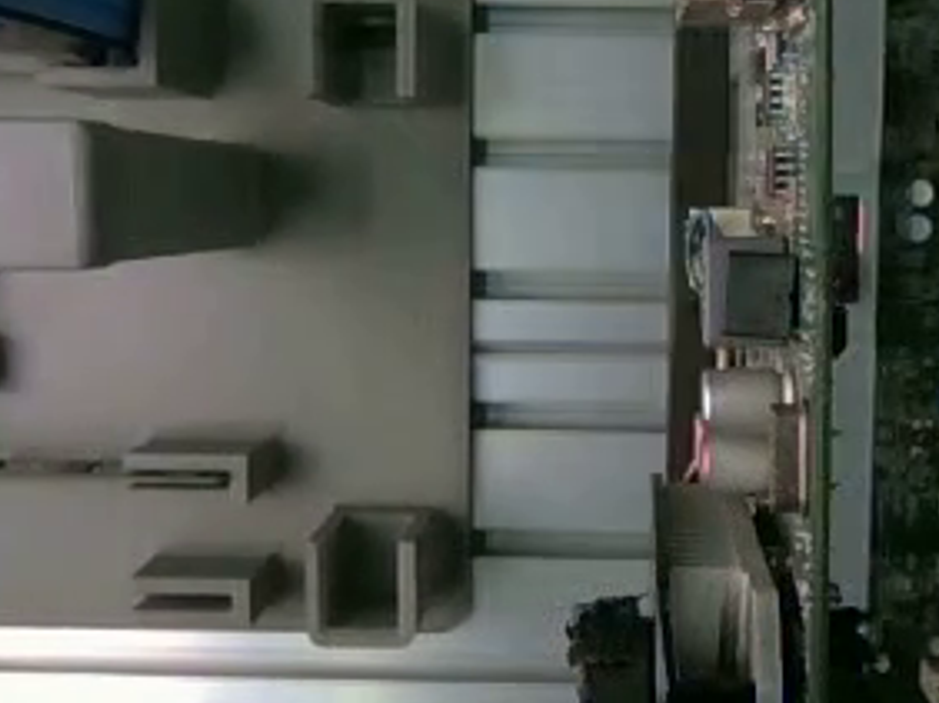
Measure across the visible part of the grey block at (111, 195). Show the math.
Physical size: about 2.7 cm
Edge pixels: (111, 128), (111, 264)
Size in pixels = 264 - 128 = 136 px
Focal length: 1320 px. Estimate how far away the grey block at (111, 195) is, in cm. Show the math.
Depth = focal length * physical size / size in pixels = 1320 * 2.7 / 136 = 26.2 cm
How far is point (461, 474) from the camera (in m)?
0.398
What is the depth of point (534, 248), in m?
0.397
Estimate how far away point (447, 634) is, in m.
0.405
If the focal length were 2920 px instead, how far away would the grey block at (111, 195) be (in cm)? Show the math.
Depth = focal length * physical size / size in pixels = 2920 * 2.7 / 136 = 58.0 cm
